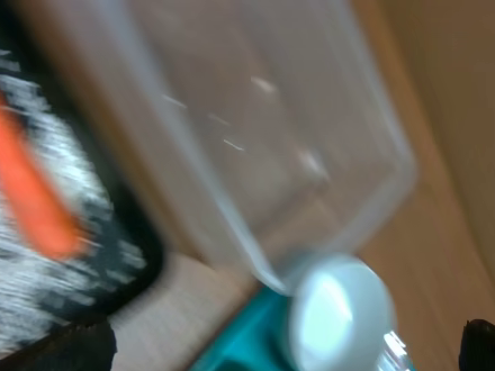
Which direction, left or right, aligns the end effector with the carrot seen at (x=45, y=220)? left
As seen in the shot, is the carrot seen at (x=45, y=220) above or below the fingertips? above
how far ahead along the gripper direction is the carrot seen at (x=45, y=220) 11.4 cm
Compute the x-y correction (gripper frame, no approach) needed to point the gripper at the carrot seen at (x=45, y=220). 14.0 cm to the left / 3.0 cm down
